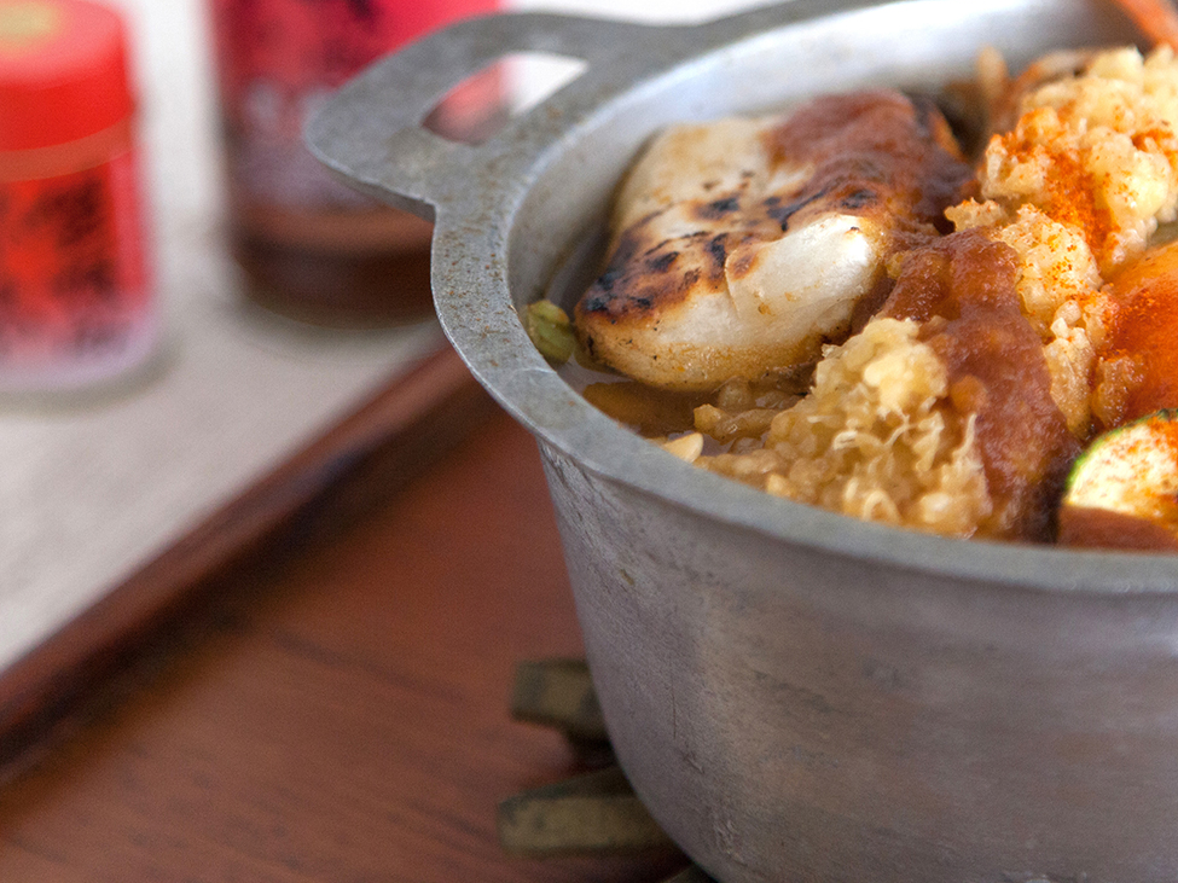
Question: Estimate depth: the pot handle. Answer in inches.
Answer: ~14.0 inches

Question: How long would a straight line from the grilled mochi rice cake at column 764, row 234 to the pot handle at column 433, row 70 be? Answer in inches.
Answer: ~2.3 inches

